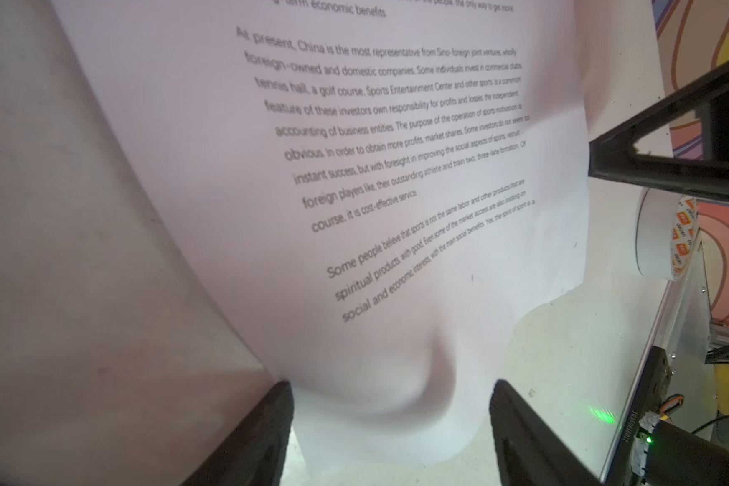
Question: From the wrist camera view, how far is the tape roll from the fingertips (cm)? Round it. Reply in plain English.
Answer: approx 32cm

